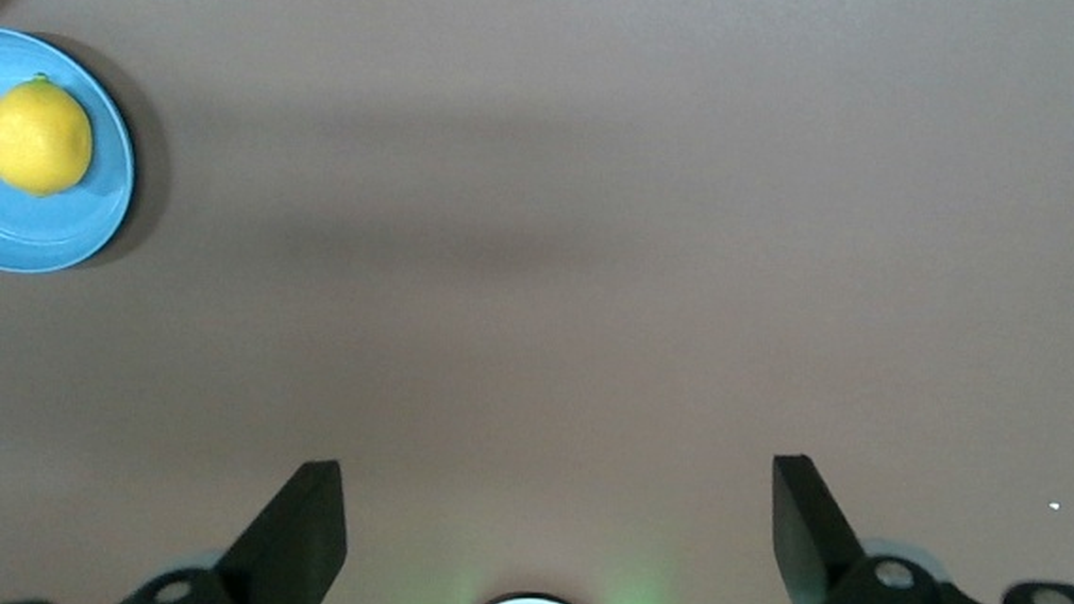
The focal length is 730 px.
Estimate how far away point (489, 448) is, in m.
0.662
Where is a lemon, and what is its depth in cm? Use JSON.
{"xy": [42, 138], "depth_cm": 53.9}
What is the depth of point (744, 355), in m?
0.635
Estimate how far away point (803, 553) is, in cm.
12.5
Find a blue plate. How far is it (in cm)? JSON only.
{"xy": [65, 238], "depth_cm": 60.5}
